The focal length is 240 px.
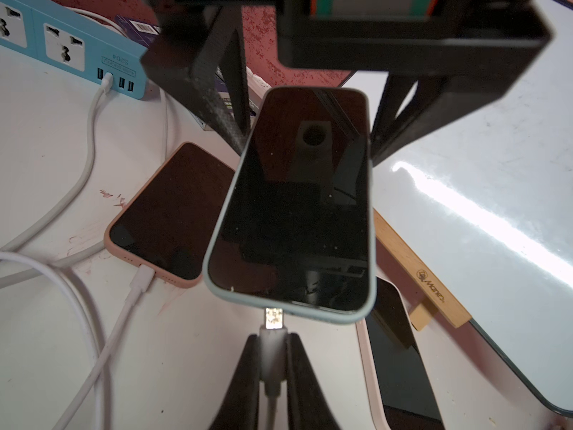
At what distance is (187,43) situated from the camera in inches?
3.35

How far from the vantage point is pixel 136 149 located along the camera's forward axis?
23.0 centimetres

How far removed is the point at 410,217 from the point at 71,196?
13.19 inches

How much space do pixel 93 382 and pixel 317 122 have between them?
0.17 m

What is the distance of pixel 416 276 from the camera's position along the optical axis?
0.905 ft

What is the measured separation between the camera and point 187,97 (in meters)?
0.09

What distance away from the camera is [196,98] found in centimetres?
9.3

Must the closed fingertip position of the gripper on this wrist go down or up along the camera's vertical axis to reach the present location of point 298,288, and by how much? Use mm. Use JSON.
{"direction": "up", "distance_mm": 23}

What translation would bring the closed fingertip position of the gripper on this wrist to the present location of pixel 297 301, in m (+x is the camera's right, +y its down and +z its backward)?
(0.010, -0.019, 0.003)

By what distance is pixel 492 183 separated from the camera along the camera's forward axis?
280mm

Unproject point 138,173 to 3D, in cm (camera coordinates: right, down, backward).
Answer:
(-13.8, -3.6, -21.5)

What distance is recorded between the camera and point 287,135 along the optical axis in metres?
0.14

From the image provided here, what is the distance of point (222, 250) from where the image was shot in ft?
0.34

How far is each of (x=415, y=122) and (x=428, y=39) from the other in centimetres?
3.0

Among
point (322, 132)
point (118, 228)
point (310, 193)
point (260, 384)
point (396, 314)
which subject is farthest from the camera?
point (396, 314)

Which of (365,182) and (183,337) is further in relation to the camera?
(183,337)

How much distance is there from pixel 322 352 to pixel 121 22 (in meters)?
0.48

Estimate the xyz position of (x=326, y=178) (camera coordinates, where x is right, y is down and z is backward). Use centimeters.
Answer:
(2.0, -1.7, -12.2)

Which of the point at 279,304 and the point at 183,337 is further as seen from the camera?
the point at 183,337

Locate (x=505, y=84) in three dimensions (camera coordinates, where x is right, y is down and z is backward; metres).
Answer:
(0.062, -0.035, -0.073)

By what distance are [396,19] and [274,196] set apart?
74 millimetres

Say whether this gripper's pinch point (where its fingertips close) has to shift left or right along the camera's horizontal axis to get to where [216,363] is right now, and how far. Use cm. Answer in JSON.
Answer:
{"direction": "left", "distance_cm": 4.1}

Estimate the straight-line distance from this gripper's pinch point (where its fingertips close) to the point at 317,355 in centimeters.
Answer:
12.4

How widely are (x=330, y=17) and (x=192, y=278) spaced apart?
0.17 metres

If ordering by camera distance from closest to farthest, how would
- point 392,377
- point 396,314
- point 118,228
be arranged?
point 118,228, point 392,377, point 396,314

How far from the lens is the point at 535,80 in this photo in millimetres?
274

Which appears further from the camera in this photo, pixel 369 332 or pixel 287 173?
pixel 369 332
